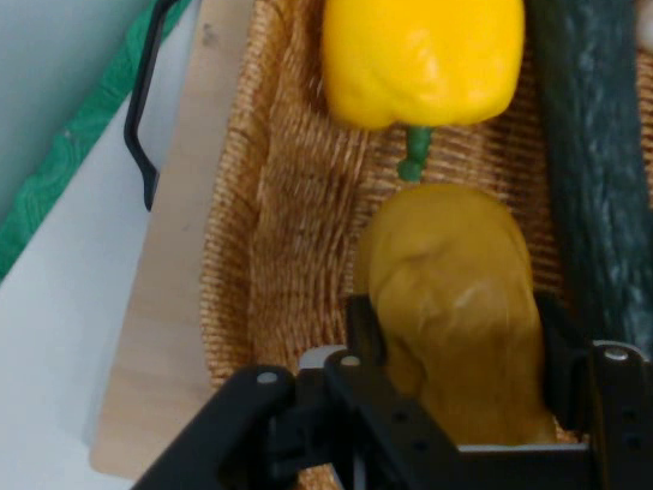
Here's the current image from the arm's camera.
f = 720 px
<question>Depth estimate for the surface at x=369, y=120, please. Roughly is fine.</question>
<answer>It's 26 cm away.</answer>
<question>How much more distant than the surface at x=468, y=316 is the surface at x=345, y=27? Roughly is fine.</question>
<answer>The surface at x=345, y=27 is farther by 8 cm.</answer>
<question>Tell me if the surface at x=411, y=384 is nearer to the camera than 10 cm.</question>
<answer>no</answer>
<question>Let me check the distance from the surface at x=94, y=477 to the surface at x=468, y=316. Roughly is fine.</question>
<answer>I'd say 21 cm.</answer>
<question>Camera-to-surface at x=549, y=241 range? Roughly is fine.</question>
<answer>31 cm or so.</answer>
